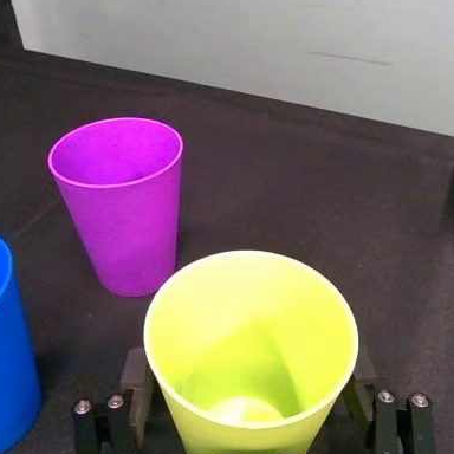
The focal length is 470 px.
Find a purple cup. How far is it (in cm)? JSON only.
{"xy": [118, 201], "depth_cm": 20.4}
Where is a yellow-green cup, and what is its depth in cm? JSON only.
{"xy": [250, 351], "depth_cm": 17.9}
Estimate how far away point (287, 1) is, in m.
0.647
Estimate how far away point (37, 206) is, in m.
0.323
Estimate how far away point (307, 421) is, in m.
0.129
